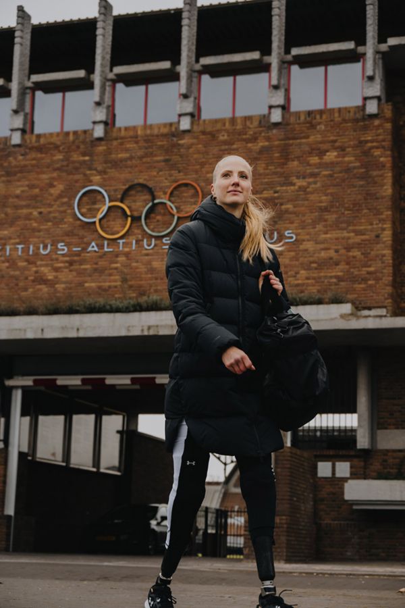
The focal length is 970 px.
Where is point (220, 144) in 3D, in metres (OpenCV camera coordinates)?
(0.42, -3.71, 22.62)

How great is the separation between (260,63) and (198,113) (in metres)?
1.84

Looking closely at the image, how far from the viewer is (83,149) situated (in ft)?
77.5

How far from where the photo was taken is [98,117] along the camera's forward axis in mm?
23609

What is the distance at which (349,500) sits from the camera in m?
18.5

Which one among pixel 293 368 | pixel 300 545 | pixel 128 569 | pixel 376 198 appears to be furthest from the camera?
pixel 376 198

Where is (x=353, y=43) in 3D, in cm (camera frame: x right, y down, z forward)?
(344, -593, 2217)

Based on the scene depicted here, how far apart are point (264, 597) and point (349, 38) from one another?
67.8 ft

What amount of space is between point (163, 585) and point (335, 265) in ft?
54.8

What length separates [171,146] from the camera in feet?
75.3

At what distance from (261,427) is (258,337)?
1.47 ft

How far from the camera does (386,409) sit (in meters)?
20.7

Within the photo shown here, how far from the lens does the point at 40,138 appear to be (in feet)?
79.0

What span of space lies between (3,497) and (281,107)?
34.7 feet

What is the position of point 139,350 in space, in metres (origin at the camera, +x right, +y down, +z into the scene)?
(-1.33, 0.97, 20.48)

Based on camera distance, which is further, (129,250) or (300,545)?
(129,250)

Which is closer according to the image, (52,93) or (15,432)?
(15,432)

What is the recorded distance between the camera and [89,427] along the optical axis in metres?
25.6

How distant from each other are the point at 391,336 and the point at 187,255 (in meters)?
14.8

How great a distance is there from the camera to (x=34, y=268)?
23.4m

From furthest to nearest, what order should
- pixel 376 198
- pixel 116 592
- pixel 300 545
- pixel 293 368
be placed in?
pixel 376 198, pixel 300 545, pixel 116 592, pixel 293 368

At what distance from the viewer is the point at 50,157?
23781mm

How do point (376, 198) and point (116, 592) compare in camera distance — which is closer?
point (116, 592)
